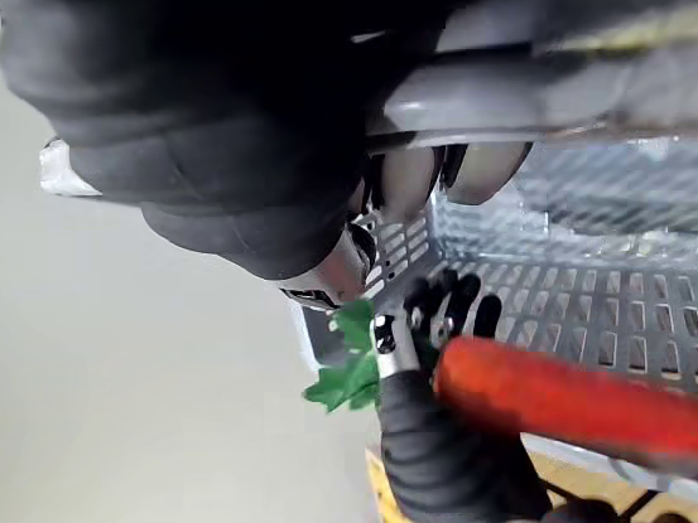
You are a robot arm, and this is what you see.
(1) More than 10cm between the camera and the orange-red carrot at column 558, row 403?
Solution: Yep.
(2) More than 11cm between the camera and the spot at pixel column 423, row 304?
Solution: Yep.
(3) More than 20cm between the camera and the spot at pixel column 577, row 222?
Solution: Yep.
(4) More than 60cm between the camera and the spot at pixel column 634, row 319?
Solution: Nope.
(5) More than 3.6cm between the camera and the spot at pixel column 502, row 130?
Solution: Yep.
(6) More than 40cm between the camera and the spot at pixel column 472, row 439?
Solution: Nope.
